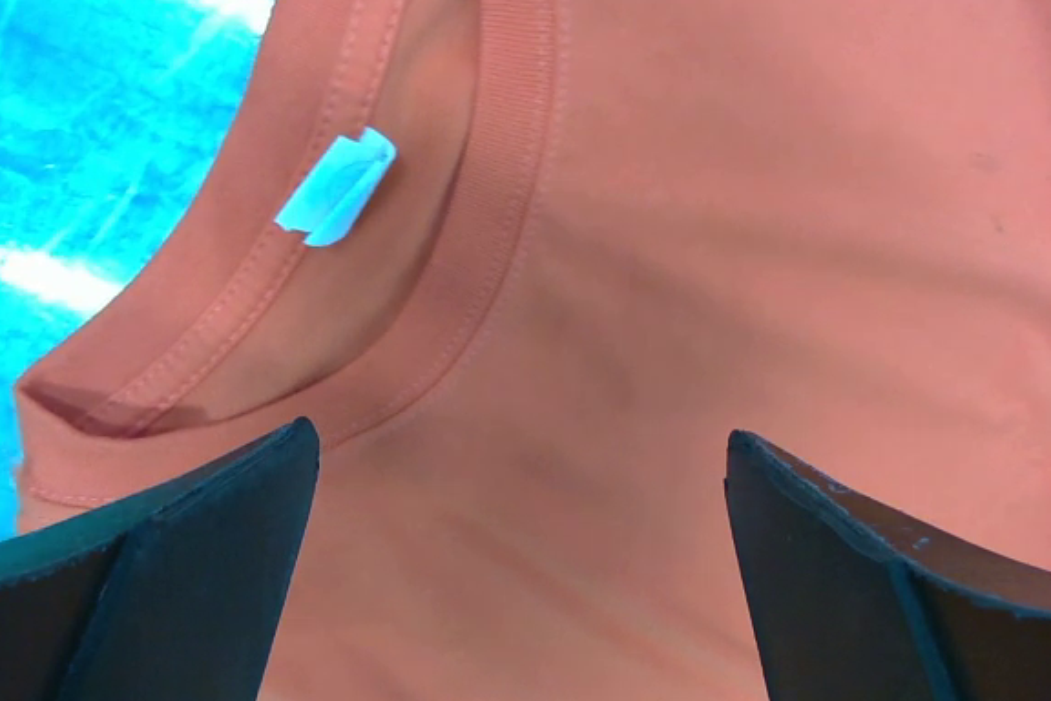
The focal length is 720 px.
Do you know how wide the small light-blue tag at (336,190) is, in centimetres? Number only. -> 1.5
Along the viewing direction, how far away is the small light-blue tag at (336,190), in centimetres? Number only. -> 16.8
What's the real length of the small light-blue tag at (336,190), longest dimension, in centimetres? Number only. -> 3.0
